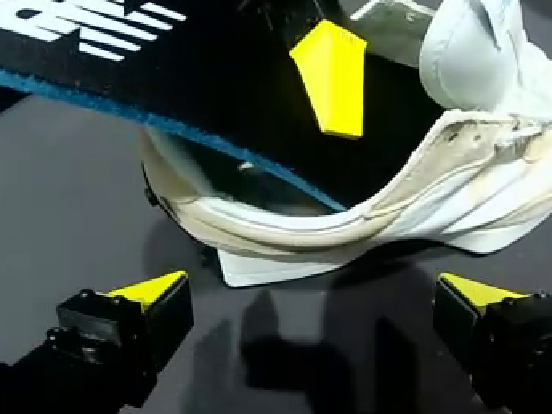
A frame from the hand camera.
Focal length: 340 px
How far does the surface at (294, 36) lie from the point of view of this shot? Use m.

0.116 metres.

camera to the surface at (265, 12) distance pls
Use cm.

It's roughly 13.6 centimetres from the lens.

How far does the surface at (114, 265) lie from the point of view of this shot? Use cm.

I'd say 22.6 centimetres.

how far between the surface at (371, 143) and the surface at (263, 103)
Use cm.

Around 5.0 centimetres.

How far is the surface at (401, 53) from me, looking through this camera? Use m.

Roughly 0.135 metres from the viewpoint.

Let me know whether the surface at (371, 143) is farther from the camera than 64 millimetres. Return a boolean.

true

